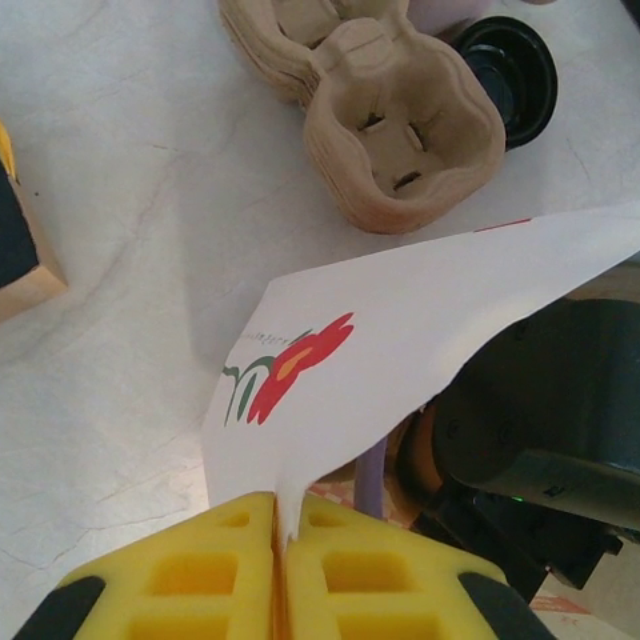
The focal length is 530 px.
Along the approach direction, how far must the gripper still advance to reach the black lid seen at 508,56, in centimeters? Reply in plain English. In the gripper's forward direction, the gap from the tips to the black lid seen at 508,56 measures 35.6 cm.
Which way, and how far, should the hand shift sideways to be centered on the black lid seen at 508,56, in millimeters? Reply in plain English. For the fingers to line up with the black lid seen at 508,56, the hand should shift 171 mm right.
